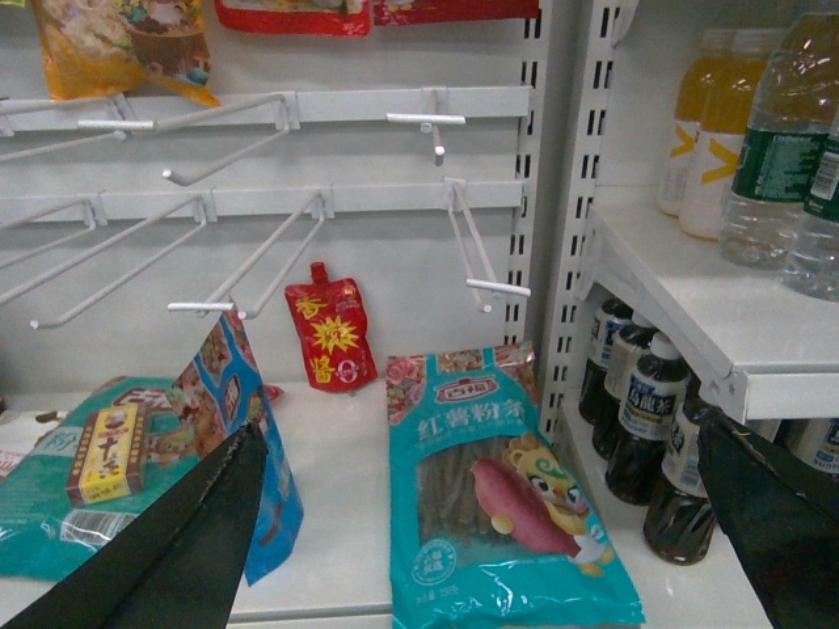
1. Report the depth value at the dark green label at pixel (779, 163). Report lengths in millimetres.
418 mm.
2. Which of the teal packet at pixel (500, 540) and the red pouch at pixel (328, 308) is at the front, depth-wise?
The teal packet.
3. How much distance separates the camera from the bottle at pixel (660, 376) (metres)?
0.538 m.
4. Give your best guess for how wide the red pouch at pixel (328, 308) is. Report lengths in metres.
0.092 m.
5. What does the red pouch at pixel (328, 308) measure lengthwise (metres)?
0.178 m.
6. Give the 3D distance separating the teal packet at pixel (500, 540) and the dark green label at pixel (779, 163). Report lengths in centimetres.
38.8 cm.
